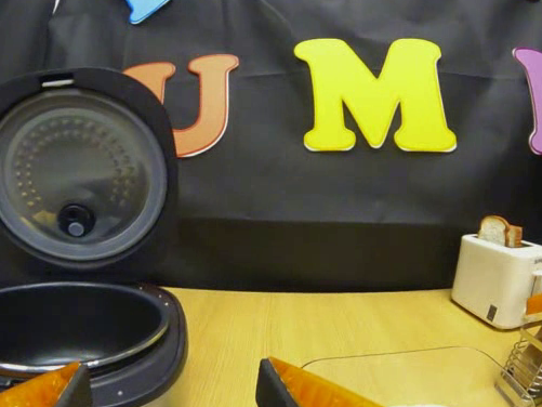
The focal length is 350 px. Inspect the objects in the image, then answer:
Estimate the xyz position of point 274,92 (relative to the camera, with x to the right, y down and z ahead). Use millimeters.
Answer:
(17, -266, 701)

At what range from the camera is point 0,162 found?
257 millimetres

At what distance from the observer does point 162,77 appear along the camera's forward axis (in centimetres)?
75.1

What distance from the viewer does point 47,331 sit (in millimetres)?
267

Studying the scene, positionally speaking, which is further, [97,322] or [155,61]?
[155,61]

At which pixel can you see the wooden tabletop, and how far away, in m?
[236,340], 0.477 m

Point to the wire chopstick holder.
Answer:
(534, 358)

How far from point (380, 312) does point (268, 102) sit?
51.9cm

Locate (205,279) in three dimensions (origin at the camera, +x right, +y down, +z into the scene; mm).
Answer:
(-143, 193, 738)

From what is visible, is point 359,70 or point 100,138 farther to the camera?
point 359,70

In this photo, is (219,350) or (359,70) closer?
(219,350)

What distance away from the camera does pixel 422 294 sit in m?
0.676

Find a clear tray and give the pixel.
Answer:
(420, 371)

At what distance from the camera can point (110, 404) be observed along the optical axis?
5.17 inches

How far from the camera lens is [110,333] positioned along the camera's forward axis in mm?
290

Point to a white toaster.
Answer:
(498, 279)

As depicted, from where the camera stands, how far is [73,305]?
0.284 meters

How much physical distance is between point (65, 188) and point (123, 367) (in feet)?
0.701

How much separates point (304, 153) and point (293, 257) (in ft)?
0.789

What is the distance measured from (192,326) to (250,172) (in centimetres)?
36.5

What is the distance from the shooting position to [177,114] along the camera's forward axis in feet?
2.430
